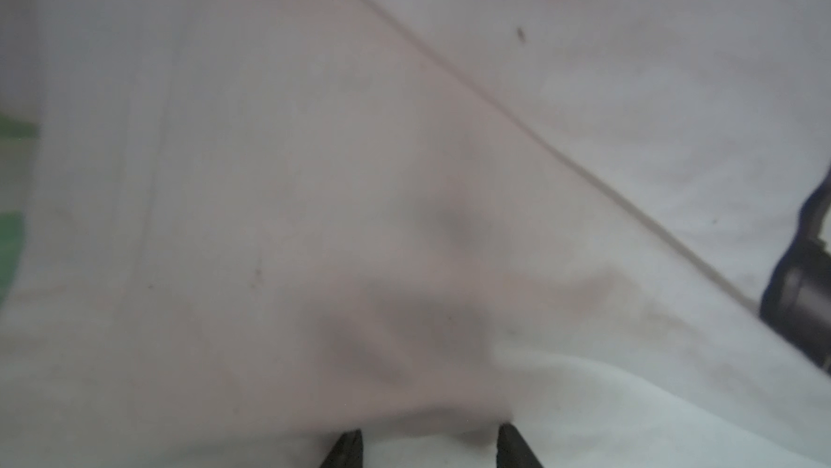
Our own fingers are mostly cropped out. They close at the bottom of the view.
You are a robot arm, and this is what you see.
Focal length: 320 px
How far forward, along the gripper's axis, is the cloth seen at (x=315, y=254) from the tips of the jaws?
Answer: about 1.6 cm
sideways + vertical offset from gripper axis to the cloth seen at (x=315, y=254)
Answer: left 3.0 cm and up 5.3 cm
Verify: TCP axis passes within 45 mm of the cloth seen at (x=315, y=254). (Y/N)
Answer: N
